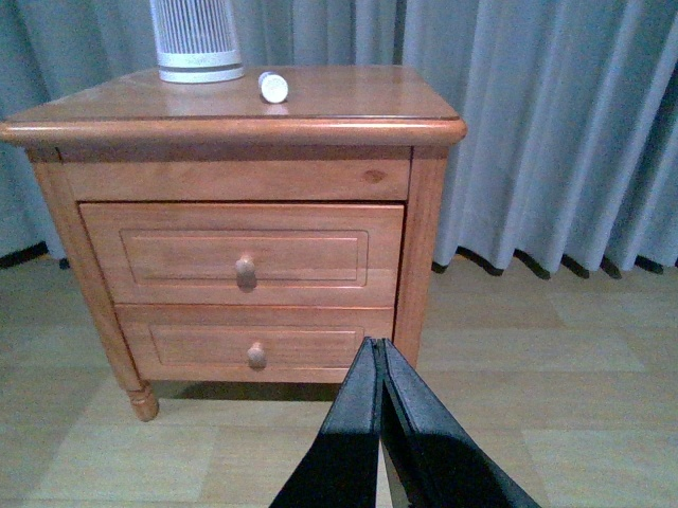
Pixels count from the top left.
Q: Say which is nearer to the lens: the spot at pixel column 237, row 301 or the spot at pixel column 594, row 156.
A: the spot at pixel column 237, row 301
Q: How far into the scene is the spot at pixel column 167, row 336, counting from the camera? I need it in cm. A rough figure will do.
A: ~59 cm
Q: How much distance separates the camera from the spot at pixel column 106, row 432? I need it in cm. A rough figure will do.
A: ~69 cm
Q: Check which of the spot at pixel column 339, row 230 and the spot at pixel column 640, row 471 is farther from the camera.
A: the spot at pixel column 640, row 471
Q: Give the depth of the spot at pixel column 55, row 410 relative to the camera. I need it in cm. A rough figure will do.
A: ~73 cm
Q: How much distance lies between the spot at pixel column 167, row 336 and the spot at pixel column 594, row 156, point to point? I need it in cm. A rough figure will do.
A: ~96 cm
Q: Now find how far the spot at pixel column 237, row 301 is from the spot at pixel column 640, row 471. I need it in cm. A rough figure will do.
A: ~67 cm
